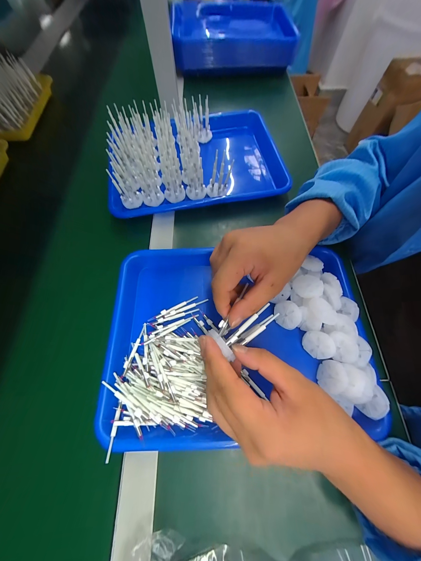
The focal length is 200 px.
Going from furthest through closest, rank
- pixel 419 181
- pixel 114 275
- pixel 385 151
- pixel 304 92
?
pixel 304 92, pixel 114 275, pixel 385 151, pixel 419 181

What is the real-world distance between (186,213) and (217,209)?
0.193 ft

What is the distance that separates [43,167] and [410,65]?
1.898 meters

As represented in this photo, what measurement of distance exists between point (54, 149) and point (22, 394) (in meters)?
0.701

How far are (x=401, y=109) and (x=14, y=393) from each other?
2.015 meters

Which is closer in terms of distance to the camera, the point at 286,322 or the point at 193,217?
the point at 286,322

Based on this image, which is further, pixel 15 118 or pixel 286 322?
pixel 15 118

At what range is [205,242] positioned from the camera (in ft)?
1.125

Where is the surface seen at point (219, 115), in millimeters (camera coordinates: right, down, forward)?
(20, -362, 427)

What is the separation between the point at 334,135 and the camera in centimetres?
145.6

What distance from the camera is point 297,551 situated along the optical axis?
0.653 feet

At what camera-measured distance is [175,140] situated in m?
0.431

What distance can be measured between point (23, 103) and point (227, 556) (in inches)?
33.76

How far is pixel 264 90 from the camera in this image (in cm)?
58.4

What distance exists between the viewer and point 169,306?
31.1 centimetres

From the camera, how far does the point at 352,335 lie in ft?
0.773

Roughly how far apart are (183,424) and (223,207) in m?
0.338

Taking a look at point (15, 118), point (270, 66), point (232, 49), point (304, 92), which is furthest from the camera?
point (304, 92)

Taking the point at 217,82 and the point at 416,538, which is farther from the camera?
the point at 217,82

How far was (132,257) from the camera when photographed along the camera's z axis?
0.972 feet

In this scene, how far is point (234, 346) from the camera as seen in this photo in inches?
7.45

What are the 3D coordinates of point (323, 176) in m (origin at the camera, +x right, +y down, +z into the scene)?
(0.164, -0.152, 0.283)

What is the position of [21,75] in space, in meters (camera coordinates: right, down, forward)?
(-0.435, -0.473, 0.449)
